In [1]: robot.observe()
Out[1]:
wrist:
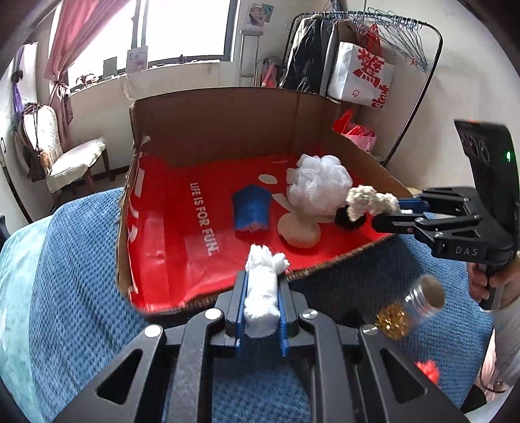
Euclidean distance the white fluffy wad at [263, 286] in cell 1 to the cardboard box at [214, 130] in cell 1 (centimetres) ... 29.1
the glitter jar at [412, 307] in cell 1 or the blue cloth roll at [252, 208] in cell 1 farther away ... blue cloth roll
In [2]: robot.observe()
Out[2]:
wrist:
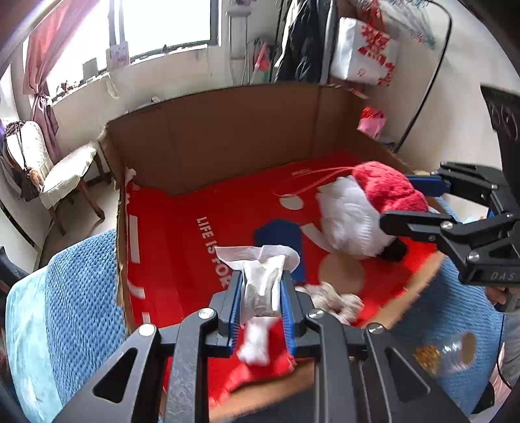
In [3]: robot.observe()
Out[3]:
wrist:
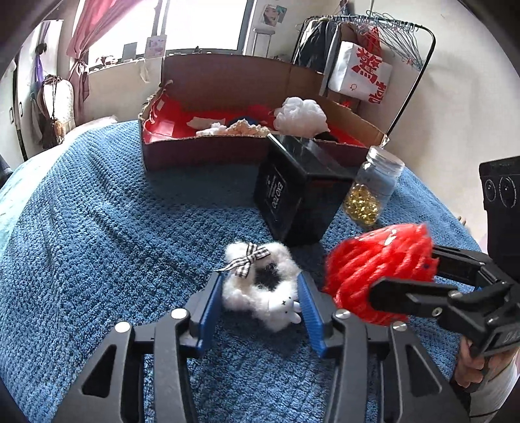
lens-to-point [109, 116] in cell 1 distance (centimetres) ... 112.8
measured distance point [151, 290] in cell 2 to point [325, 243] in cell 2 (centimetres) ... 19.3
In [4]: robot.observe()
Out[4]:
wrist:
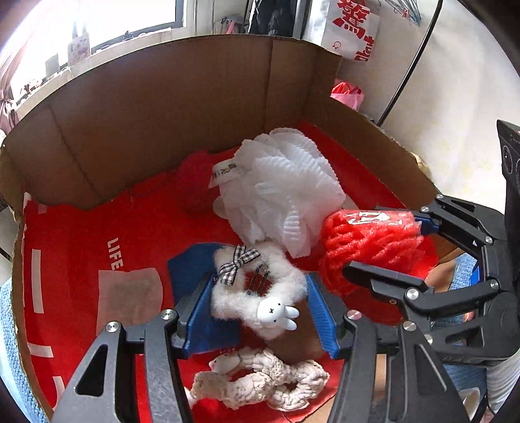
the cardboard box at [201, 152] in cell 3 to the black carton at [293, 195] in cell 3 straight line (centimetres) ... 12.2
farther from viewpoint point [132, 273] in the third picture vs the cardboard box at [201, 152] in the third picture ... cardboard box at [201, 152] in the third picture
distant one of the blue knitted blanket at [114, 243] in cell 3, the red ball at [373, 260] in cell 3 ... blue knitted blanket
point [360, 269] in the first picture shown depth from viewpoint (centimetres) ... 22.3
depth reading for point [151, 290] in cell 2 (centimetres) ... 15.5
